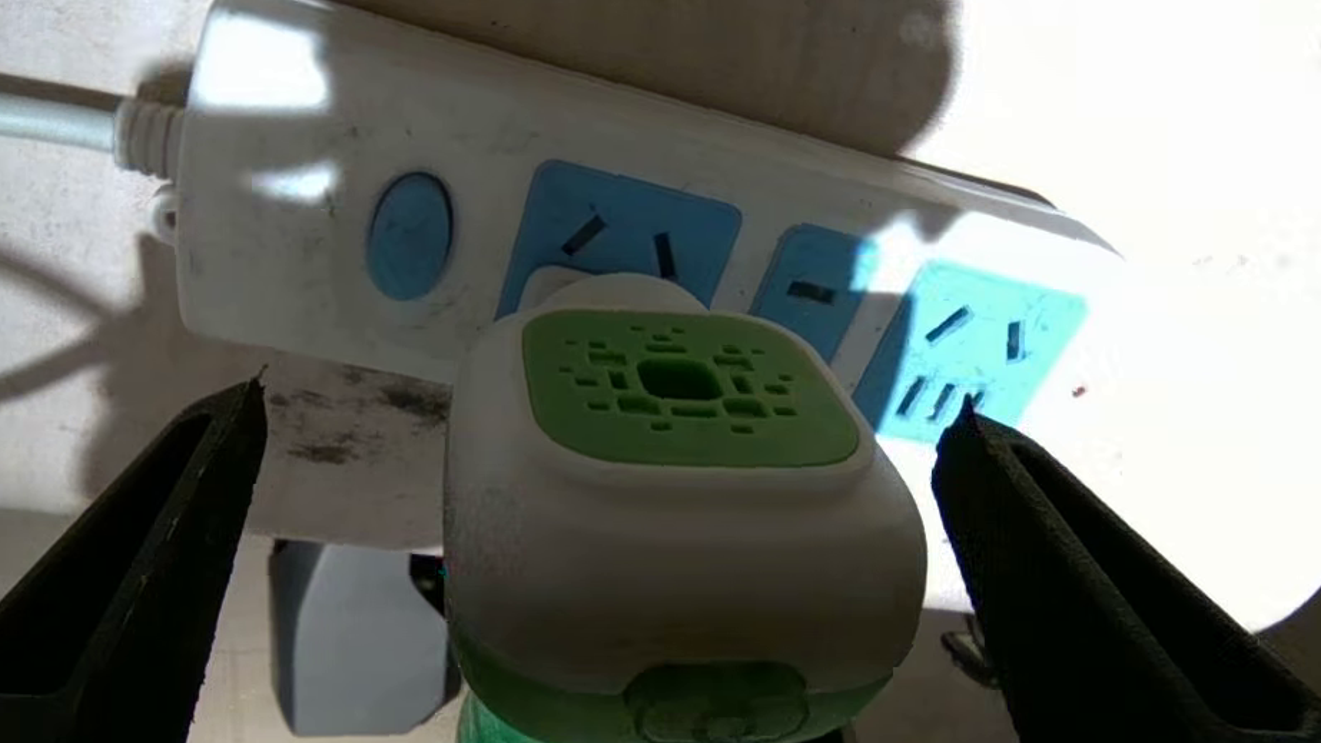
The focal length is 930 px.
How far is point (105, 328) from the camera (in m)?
0.183
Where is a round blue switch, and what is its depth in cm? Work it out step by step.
Position in the image: (408, 232)
Edges: (409, 173), (409, 299)
Size in pixels = 299 − 173 = 126 px
Physical size ≈ 2.0 cm
Distance = focal length × physical size ÷ size in pixels = 930 × 2.0 ÷ 126 = 14.8 cm
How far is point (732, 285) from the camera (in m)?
0.156
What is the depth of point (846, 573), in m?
0.091
